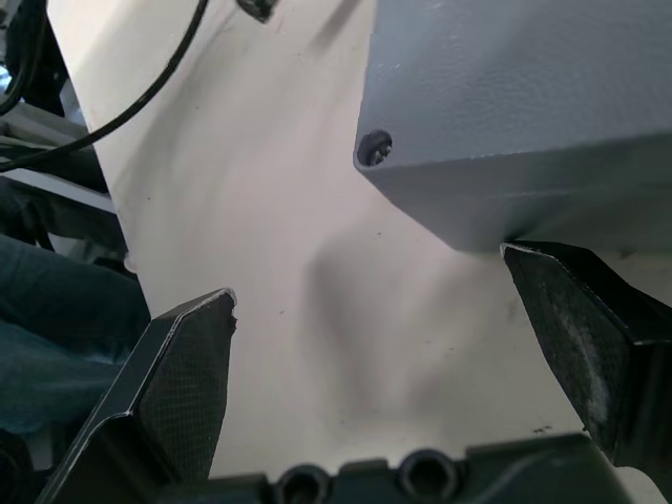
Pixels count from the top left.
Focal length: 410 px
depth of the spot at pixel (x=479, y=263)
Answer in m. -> 0.119
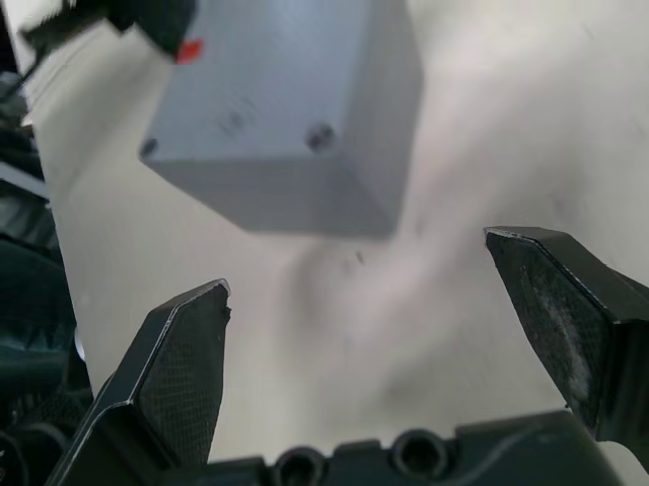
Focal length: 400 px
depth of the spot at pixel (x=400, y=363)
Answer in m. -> 0.125
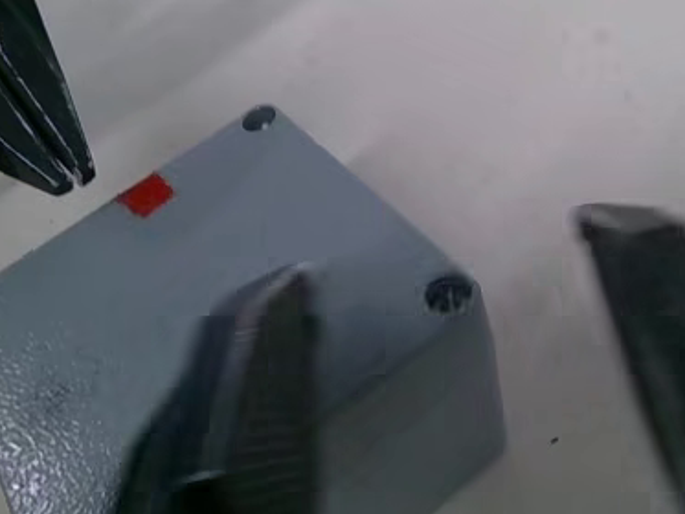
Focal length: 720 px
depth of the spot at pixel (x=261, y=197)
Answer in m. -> 0.132
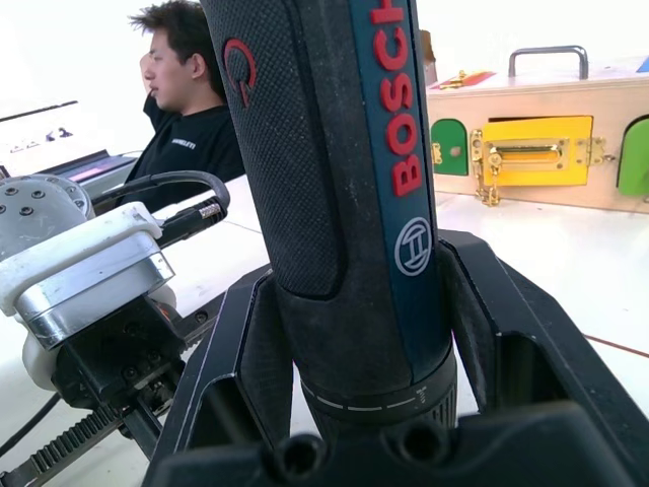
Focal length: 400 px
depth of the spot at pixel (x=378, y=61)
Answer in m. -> 0.059
